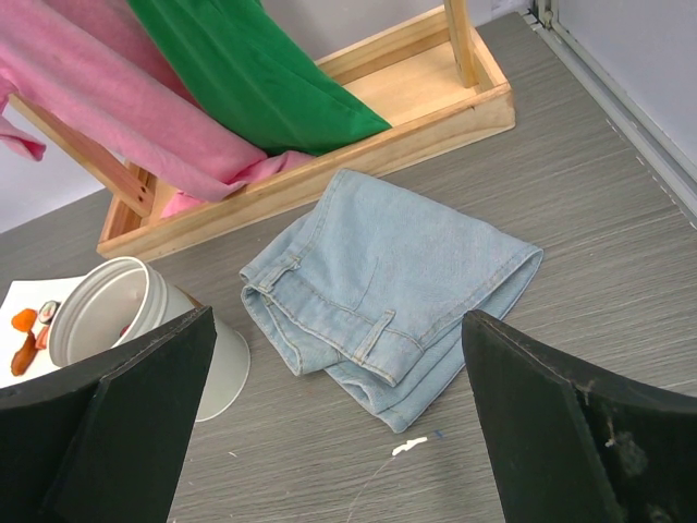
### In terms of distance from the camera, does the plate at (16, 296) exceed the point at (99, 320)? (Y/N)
Y

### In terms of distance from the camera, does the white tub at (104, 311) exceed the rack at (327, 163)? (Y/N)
N

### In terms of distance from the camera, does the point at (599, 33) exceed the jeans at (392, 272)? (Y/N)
Y

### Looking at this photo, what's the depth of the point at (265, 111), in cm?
47.4 cm

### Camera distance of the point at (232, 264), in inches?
21.4 in

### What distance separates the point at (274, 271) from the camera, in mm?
432 mm

